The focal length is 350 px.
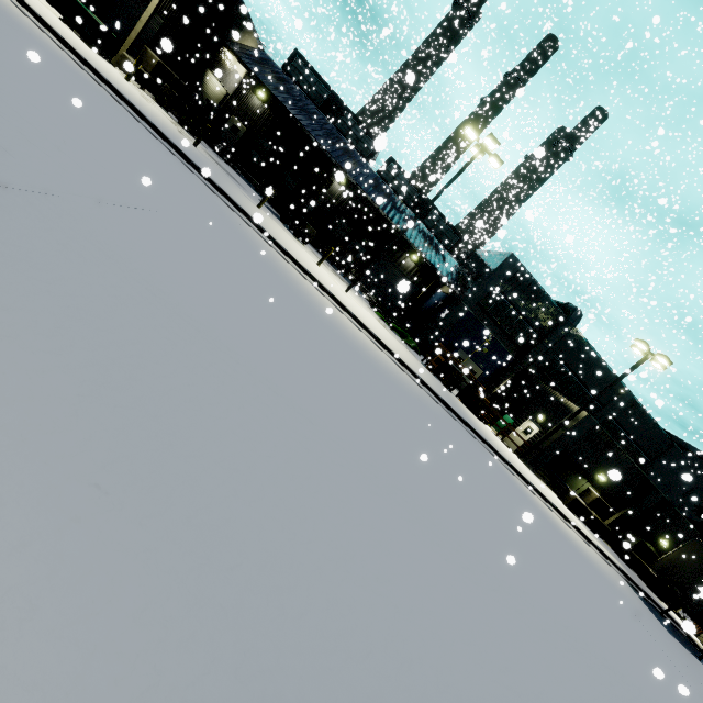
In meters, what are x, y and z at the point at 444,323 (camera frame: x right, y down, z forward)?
(7.32, -2.21, 27.72)

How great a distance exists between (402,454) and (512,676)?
135 inches

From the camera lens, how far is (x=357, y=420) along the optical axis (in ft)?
20.9

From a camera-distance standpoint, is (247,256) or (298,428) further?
(247,256)

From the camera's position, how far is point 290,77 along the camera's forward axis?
103ft

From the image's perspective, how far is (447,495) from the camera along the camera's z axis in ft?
23.0

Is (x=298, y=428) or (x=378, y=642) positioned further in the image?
(x=298, y=428)

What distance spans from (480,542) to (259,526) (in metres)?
5.24

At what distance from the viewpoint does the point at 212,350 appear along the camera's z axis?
432 cm

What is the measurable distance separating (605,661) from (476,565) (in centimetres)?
409

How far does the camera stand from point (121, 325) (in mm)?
3389

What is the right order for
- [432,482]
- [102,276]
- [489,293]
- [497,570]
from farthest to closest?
[489,293]
[432,482]
[497,570]
[102,276]

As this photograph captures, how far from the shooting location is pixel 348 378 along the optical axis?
7.96 metres

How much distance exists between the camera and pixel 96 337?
302 centimetres

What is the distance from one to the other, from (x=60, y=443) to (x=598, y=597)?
14.3 metres

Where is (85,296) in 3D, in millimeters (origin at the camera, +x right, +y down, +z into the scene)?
(-2507, -522, 3309)

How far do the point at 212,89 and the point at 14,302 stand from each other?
3231cm

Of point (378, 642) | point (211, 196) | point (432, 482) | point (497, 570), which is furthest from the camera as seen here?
point (211, 196)

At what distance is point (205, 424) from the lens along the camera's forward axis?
3.23 metres

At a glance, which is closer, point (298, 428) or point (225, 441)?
point (225, 441)

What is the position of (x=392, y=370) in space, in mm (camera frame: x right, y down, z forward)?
(1549, 723, 13219)

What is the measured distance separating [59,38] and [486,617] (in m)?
19.3

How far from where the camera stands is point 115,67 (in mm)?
16828
